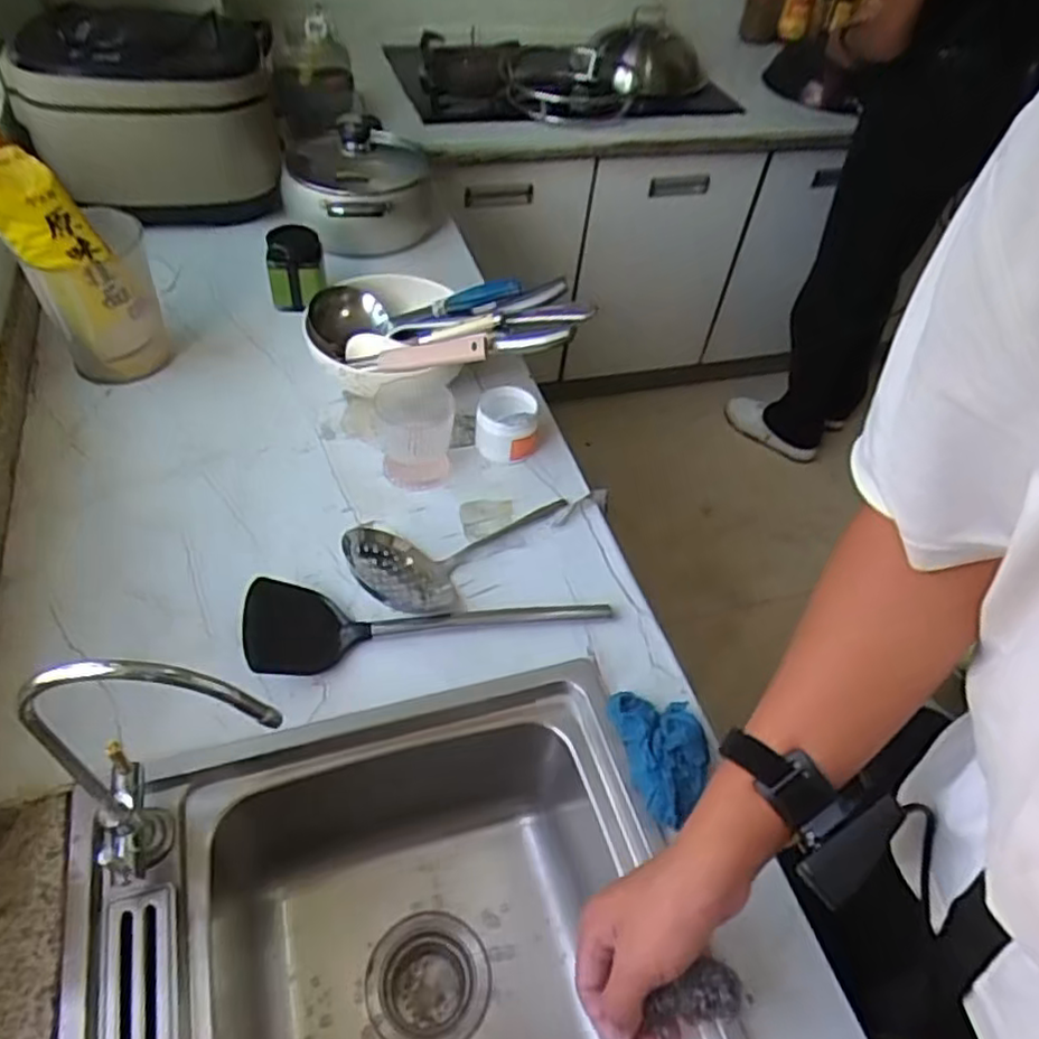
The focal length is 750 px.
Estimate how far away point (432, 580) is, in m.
0.731
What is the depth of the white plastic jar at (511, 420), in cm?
85.3
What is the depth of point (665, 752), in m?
0.596
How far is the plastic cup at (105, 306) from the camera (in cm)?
89.0
